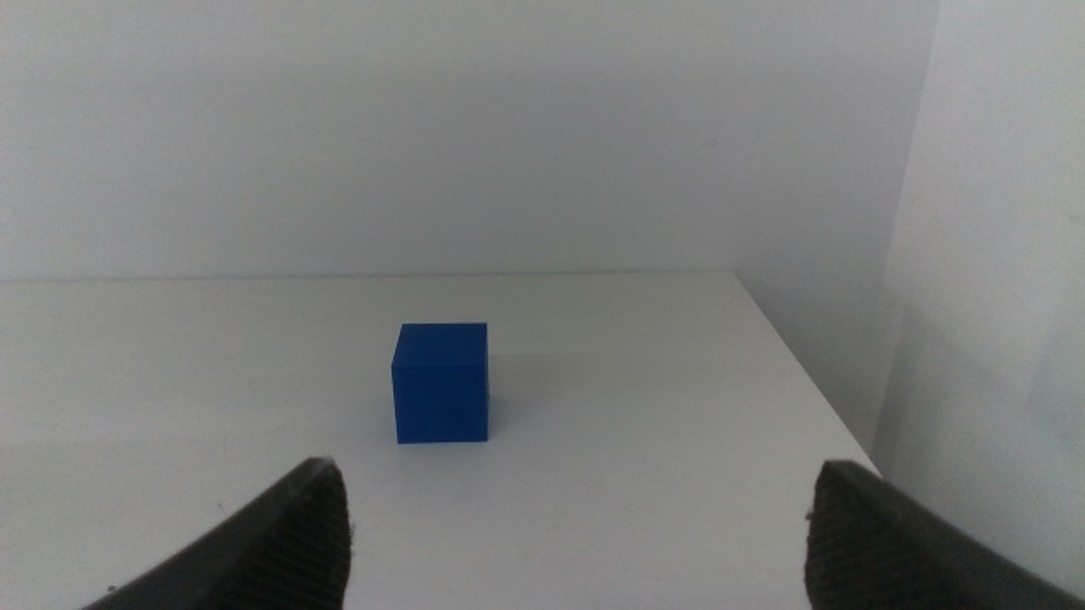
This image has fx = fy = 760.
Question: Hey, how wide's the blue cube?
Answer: about 0.049 m

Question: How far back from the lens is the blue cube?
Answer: about 0.407 m

